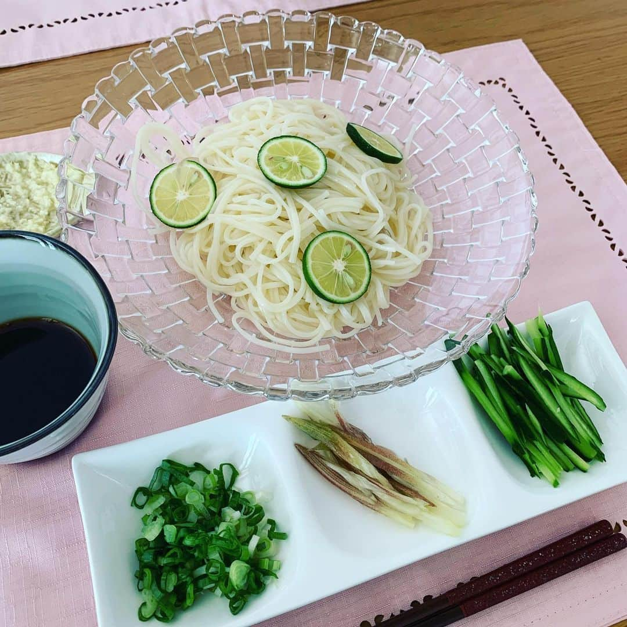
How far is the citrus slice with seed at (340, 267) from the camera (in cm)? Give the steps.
Edges: (338, 230), (338, 305)
Actual span ~ 3.9 cm
Apparent span = 305 - 230 = 75 px
Focal length ~ 660 px
Distance from the camera = focal length * actual span / apparent span = 660 * 3.9 / 75 = 34.3 cm
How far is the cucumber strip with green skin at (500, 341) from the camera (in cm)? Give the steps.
Edges: (494, 324), (508, 362)
Actual span ~ 2.4 cm
Apparent span = sqrt((508 - 494)**2 + (362 - 324)**2) = 40 px
Distance from the camera = focal length * actual span / apparent span = 660 * 2.4 / 40 = 39.6 cm
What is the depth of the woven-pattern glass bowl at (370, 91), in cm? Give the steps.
Edges: (59, 205), (536, 205)
Actual span ~ 26.8 cm
Apparent span = 536 - 59 = 477 px
Distance from the camera = focal length * actual span / apparent span = 660 * 26.8 / 477 = 37.1 cm
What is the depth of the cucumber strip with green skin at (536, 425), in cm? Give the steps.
Edges: (526, 404), (544, 441)
Actual span ~ 2.4 cm
Apparent span = sqrt((544 - 526)**2 + (441 - 404)**2) = 41 px
Distance from the camera = focal length * actual span / apparent span = 660 * 2.4 / 41 = 38.6 cm
